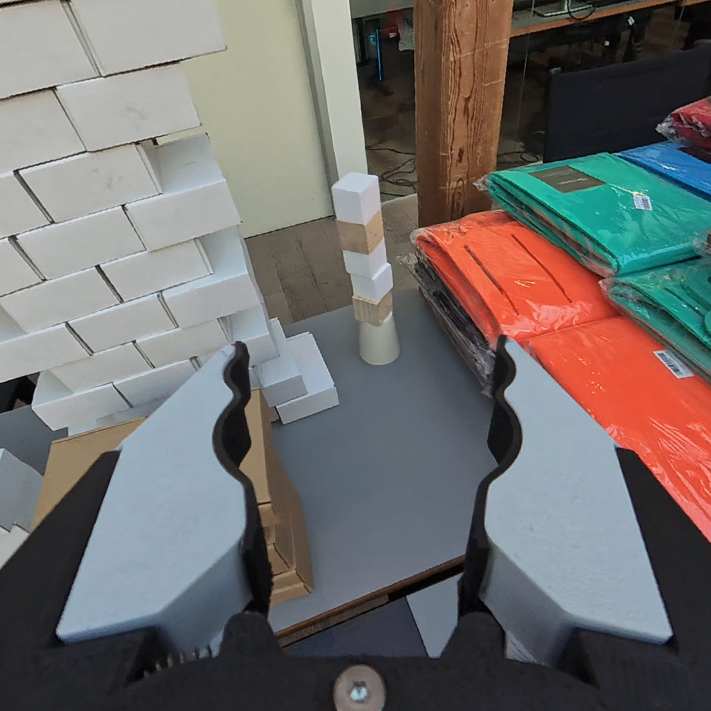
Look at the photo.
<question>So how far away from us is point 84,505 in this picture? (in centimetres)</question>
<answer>7.9 cm</answer>
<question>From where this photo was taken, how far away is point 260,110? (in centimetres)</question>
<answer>232.8 cm</answer>
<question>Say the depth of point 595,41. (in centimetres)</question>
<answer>284.4 cm</answer>
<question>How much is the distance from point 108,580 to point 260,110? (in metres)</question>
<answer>2.612 m</answer>
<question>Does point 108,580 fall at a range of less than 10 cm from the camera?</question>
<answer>yep</answer>
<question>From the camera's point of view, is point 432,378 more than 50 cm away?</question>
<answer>yep</answer>
